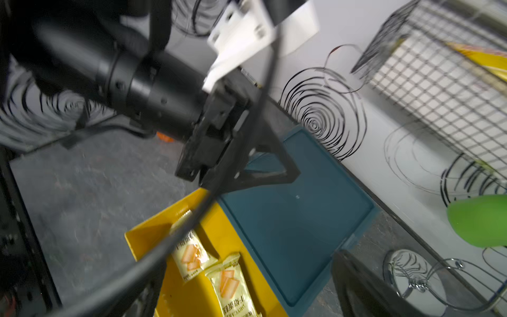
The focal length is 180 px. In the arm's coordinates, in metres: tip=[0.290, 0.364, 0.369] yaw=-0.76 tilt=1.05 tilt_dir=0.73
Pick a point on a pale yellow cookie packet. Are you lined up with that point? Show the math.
Pale yellow cookie packet: at (224, 274)
Spot straight below the gripper: (230, 272)
Gap right in the image ~ -0.008 m
Gap up in the image ~ -0.002 m
Image right, in the arm's axes = (cos(yaw), sin(yaw)) = (cos(-0.76), sin(-0.76)) = (0.725, -0.689)
Image up, in the arm's axes = (-sin(yaw), cos(yaw)) = (0.689, 0.725)
Move = gap right * image right + gap up * image up = -0.008 * (0.725, -0.689) + (-0.002) * (0.689, 0.725) = (-0.007, 0.004) m
Goal = tip + move = (0.290, 0.364) + (-0.007, 0.004) = (0.283, 0.368) m
Length of the move = sqrt((-0.007)**2 + 0.004**2) = 0.008 m
Lined up (within 0.02 m)? 0.008 < 0.02, so yes
